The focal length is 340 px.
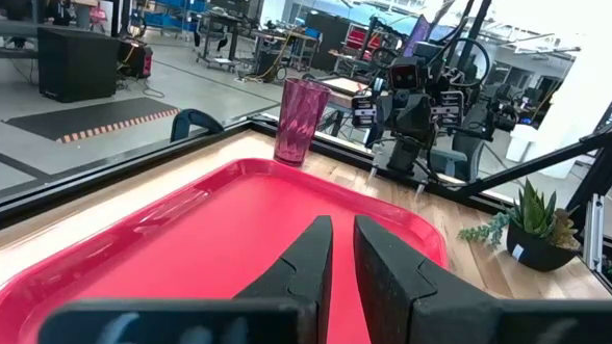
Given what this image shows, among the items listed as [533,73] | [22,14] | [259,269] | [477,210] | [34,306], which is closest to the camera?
[34,306]

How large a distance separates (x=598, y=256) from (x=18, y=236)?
0.845m

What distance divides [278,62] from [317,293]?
18.029 ft

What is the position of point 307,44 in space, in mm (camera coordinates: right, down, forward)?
(27, -1910, 5032)

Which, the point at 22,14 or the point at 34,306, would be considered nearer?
the point at 34,306

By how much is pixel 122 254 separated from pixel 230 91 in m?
4.655

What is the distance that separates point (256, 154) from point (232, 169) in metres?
0.135

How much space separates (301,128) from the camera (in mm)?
636

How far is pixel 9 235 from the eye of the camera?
319 millimetres

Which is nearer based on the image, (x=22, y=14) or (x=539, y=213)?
(x=539, y=213)

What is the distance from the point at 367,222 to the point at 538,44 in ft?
17.054

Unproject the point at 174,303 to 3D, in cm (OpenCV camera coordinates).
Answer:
(-1.4, 1.4, 3.5)

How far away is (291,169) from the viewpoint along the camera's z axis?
1.927ft

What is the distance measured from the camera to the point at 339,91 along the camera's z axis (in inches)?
74.88

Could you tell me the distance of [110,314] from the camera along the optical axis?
0.116 feet

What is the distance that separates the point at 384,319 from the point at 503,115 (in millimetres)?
1764

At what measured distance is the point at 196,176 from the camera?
0.521 meters

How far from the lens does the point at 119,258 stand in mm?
325

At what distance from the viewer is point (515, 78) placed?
168.43 inches

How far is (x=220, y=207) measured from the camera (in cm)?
45.4

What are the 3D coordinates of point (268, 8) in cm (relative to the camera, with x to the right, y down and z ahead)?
(-56.9, -246.2, 508.5)

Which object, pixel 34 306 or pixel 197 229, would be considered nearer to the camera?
pixel 34 306

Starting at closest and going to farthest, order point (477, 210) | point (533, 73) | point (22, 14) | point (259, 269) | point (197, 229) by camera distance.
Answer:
1. point (259, 269)
2. point (197, 229)
3. point (477, 210)
4. point (22, 14)
5. point (533, 73)
